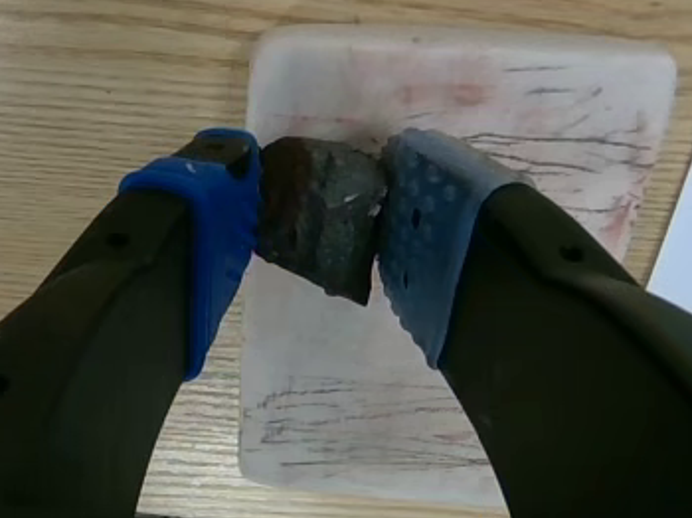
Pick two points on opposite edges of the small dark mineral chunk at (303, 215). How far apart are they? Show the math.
Real size ≈ 2.2 cm
Endpoints: (259, 209), (375, 226)
Apparent size = √((375 − 259)² + (226 − 209)²) = 117 px
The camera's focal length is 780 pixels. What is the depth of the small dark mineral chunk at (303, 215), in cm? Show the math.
Depth = focal length × real size / apparent size = 780 × 2.2 / 117 = 14.7 cm
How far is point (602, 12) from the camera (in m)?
0.118
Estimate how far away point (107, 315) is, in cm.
9.1
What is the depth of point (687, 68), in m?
0.121
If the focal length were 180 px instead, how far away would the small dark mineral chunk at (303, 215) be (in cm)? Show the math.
Depth = focal length × real size / apparent size = 180 × 2.2 / 117 = 3.4 cm
